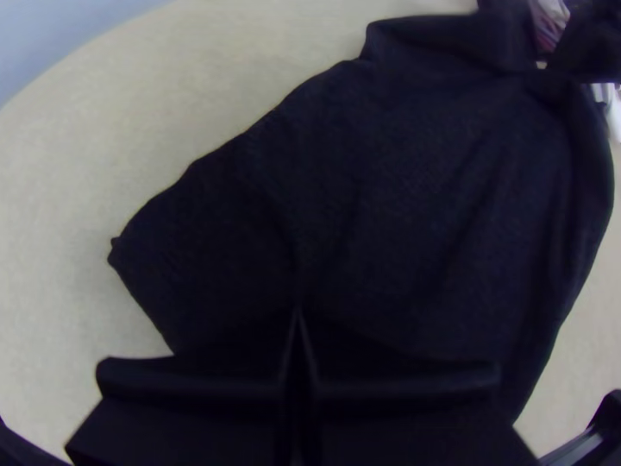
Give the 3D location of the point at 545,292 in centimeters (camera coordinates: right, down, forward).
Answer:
(13.6, 3.3, 12.9)

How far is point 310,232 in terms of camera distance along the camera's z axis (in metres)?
0.112

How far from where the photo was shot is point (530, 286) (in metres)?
0.130

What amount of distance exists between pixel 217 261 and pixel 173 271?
16mm

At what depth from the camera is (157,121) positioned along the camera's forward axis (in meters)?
0.113

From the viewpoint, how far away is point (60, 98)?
10.4 centimetres

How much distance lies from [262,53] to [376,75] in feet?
0.200

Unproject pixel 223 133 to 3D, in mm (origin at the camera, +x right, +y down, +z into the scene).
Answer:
(-36, -42, 117)

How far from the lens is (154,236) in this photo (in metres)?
0.094

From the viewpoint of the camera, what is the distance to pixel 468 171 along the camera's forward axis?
0.456ft

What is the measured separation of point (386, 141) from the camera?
0.131 m

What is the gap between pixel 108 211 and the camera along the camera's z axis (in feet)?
0.325

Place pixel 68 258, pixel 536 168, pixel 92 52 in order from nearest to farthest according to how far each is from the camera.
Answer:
pixel 68 258 < pixel 92 52 < pixel 536 168

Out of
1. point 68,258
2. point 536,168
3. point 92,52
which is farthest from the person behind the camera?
point 536,168

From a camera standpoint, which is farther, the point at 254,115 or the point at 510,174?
the point at 510,174

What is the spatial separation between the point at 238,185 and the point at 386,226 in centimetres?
6.2

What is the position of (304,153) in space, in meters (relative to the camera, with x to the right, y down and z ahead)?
(-0.002, -0.033, 0.119)

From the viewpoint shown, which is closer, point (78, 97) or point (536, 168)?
point (78, 97)

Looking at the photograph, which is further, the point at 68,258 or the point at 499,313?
the point at 499,313

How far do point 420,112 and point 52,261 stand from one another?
0.618 feet

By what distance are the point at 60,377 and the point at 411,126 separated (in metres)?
0.198

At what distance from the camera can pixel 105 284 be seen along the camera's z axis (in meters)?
0.092

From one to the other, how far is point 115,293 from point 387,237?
11.0 cm
